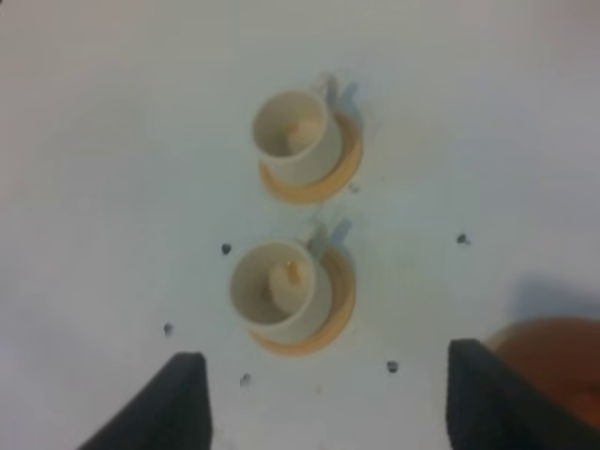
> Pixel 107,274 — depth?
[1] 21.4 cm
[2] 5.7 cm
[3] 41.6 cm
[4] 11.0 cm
3
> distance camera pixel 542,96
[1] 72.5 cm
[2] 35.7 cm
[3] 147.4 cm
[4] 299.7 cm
2
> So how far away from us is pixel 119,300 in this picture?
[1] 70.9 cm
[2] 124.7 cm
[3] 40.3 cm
3
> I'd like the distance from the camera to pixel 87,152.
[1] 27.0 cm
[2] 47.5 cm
2
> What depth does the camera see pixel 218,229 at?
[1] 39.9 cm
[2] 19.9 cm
1
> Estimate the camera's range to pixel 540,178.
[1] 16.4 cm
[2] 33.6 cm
2
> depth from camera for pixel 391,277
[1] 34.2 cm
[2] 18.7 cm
1
